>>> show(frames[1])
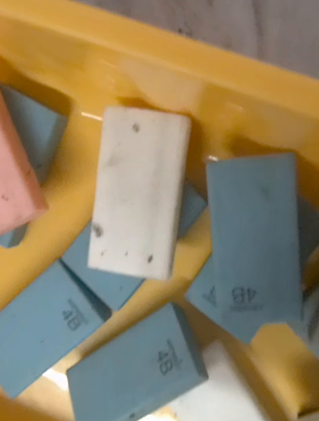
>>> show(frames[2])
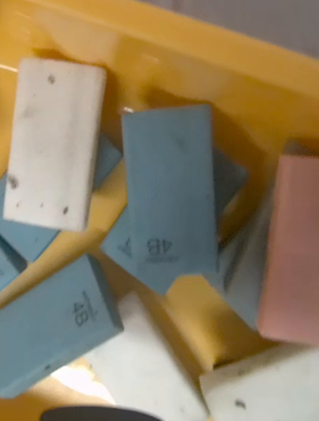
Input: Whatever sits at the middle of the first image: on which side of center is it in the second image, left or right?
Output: left
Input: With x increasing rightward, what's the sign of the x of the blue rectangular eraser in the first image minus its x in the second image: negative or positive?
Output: positive
